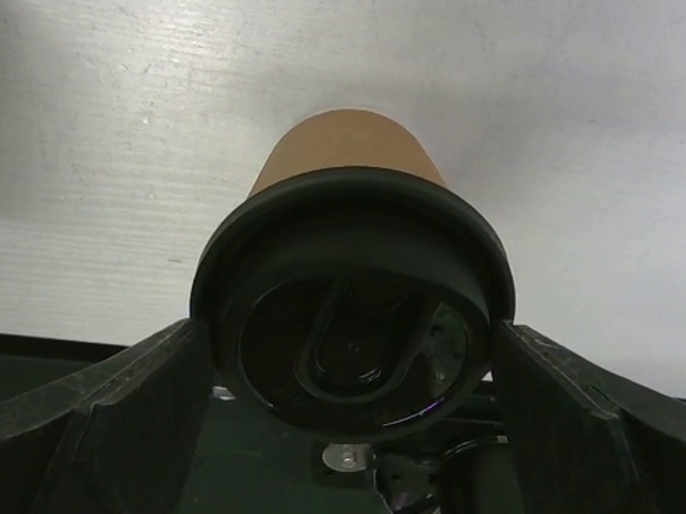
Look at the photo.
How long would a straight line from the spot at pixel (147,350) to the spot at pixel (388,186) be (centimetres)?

6.3 cm

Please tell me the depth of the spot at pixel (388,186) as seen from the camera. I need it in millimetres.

133 mm

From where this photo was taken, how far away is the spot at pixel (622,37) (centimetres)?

20.1 cm

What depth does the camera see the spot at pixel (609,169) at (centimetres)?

23.3 cm

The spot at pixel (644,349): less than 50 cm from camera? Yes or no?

yes

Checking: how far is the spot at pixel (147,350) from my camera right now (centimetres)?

11.0 cm

